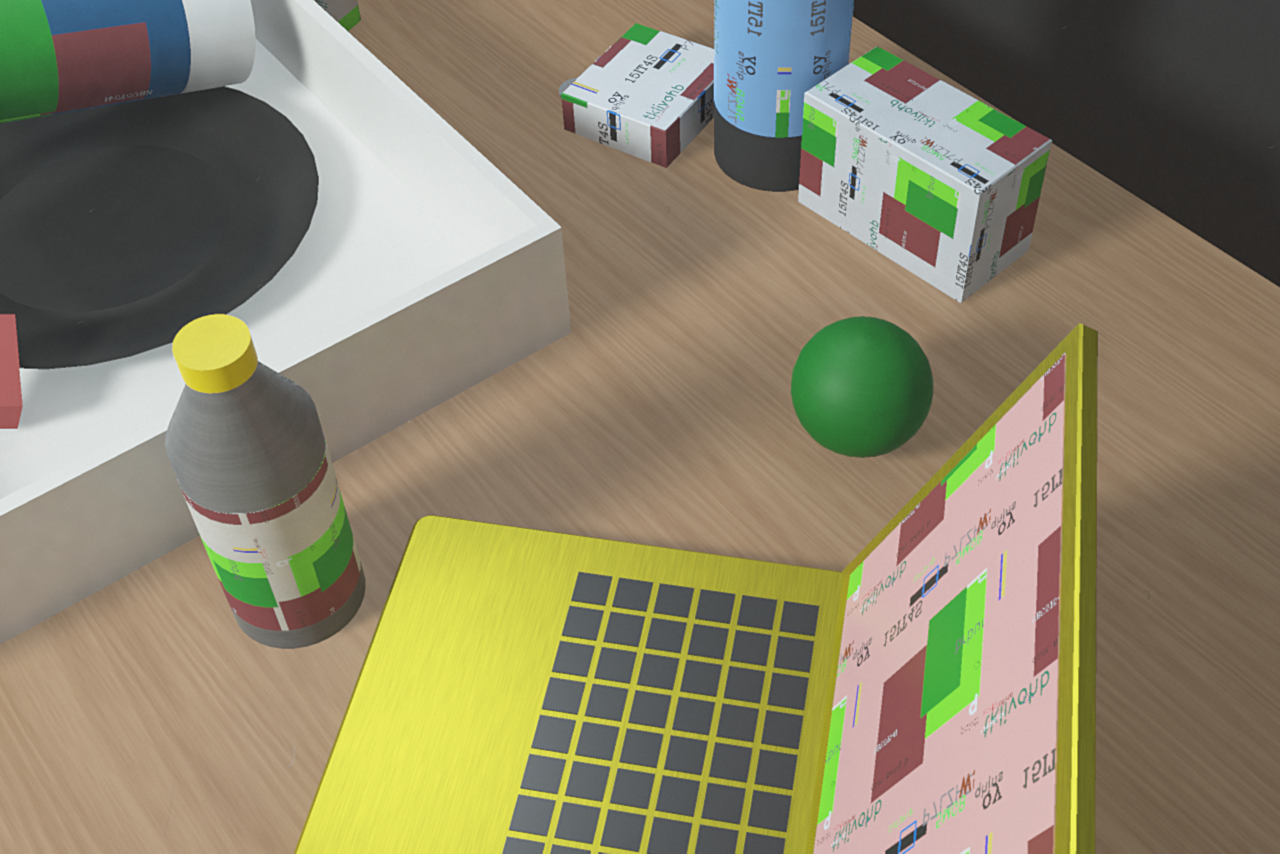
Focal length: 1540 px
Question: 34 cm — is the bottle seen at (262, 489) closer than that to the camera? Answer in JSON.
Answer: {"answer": false}

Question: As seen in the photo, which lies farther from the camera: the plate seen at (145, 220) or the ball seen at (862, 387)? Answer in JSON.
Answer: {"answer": "plate"}

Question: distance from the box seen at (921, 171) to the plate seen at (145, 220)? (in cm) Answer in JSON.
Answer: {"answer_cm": 44.1}

